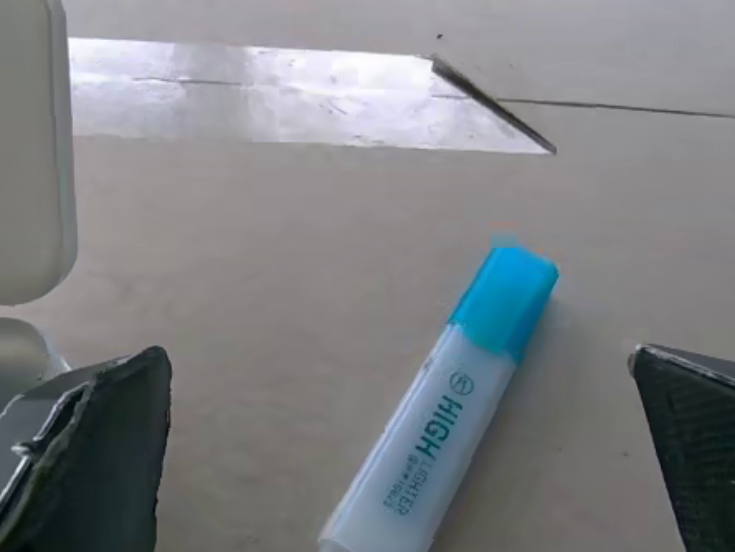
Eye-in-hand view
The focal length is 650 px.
the spot at pixel (268, 508) depth estimate (inches)	5.5
the spot at pixel (425, 463) ↔ the spot at pixel (146, 450) distance (inches)	3.0
depth separation the spot at pixel (55, 438) to the spot at pixel (355, 473) (inches)	3.2
depth margin the spot at pixel (425, 463) over the spot at pixel (146, 450) (inches)	2.4
camera depth of the blue-capped highlighter at pixel (438, 427) (inches)	6.0
depth to the spot at pixel (497, 432) (inches)	6.2
the spot at pixel (417, 523) distance to camera (inches)	5.5
